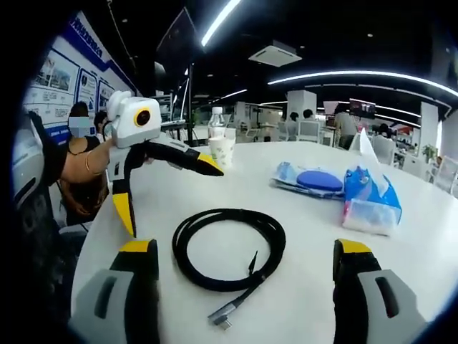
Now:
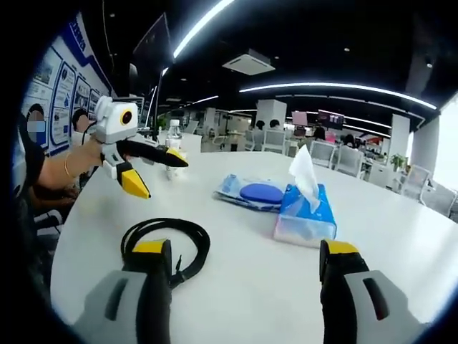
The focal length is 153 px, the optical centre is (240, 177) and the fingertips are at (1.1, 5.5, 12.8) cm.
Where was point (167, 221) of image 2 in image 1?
[226, 212]
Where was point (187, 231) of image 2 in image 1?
[253, 222]
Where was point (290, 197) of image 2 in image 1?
[351, 183]
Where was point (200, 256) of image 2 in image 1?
[275, 252]
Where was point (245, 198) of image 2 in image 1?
[304, 186]
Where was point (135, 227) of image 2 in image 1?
[188, 220]
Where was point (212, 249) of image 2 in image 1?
[285, 241]
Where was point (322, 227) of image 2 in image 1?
[388, 212]
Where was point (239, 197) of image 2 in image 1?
[298, 184]
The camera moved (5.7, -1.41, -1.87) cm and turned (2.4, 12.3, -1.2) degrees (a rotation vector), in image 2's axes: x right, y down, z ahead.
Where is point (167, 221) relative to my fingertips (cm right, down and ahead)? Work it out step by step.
Same point in image 1: (226, 212)
Lens distortion: too large to triangulate
Depth ≈ 22.9 cm
Right of the camera ≈ -12.4 cm
Down from the camera ≈ 7.6 cm
From the fingertips = (right, down, depth) − fingertips = (-12.4, 7.6, 22.9) − (1.1, 5.5, 12.8) = (-13.5, 2.1, 10.1) cm
Would the fingertips close on that exact spot? no
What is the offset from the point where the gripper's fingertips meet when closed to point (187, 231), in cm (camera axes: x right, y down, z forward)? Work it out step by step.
Same point in image 1: (253, 222)
Lens distortion: too large to triangulate
Depth ≈ 22.1 cm
Right of the camera ≈ -8.3 cm
Down from the camera ≈ 8.5 cm
From the fingertips = (right, down, depth) − fingertips = (-8.3, 8.5, 22.1) − (1.1, 5.5, 12.8) = (-9.4, 3.0, 9.3) cm
Would the fingertips close on that exact spot? no
